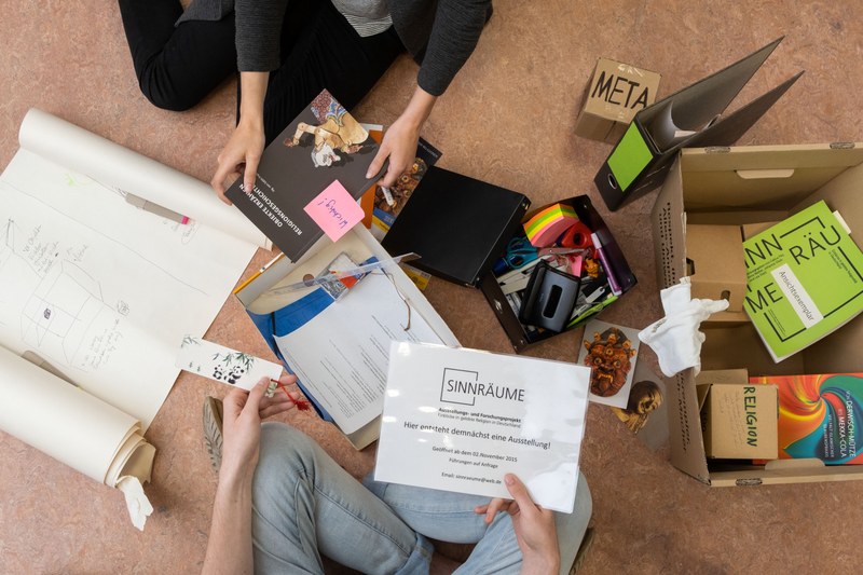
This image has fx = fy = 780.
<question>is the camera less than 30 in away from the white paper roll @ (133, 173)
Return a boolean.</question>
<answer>False</answer>
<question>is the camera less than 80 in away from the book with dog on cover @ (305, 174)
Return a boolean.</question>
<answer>True</answer>
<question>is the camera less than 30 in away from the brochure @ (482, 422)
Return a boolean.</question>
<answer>False</answer>
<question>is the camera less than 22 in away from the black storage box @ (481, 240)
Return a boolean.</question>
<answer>False</answer>
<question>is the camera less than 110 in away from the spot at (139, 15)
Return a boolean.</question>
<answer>True</answer>
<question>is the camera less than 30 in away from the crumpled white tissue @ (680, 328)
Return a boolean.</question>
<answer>False</answer>
